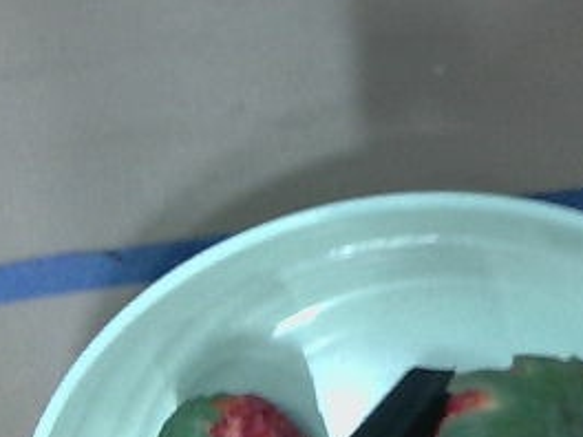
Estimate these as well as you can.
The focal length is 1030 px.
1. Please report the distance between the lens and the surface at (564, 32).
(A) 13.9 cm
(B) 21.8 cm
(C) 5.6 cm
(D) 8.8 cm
(B) 21.8 cm
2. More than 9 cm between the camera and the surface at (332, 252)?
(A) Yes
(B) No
(A) Yes
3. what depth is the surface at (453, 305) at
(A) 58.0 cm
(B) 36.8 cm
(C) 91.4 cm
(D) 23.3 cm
(D) 23.3 cm
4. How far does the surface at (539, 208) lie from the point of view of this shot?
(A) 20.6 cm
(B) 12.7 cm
(A) 20.6 cm
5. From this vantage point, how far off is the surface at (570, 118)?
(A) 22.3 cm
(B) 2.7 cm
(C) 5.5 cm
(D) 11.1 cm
(A) 22.3 cm
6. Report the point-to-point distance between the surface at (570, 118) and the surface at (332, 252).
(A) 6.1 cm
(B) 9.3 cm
(A) 6.1 cm
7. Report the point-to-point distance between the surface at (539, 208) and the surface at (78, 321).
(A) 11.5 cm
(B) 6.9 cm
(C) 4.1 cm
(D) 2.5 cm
(A) 11.5 cm
